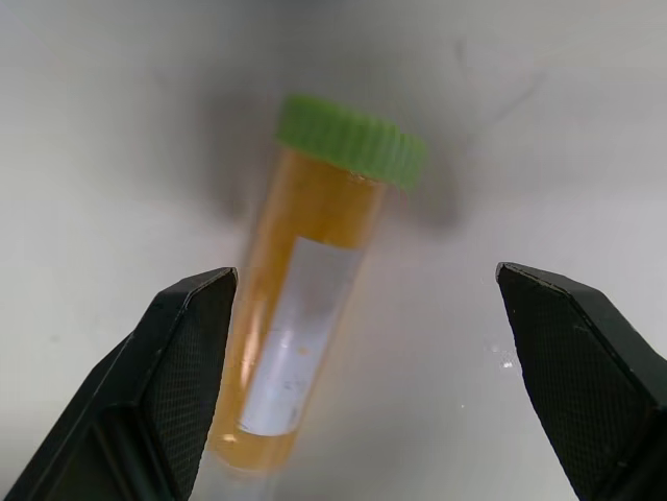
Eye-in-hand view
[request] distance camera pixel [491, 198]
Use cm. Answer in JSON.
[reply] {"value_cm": 11.8}
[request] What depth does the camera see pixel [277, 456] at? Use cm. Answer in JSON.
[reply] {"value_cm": 13.4}
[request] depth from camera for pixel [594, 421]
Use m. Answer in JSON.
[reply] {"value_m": 0.065}
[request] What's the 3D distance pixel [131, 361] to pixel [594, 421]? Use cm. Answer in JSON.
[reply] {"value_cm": 7.3}
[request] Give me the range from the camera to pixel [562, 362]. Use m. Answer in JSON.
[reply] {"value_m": 0.073}
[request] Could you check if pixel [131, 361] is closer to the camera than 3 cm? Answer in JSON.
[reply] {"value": false}
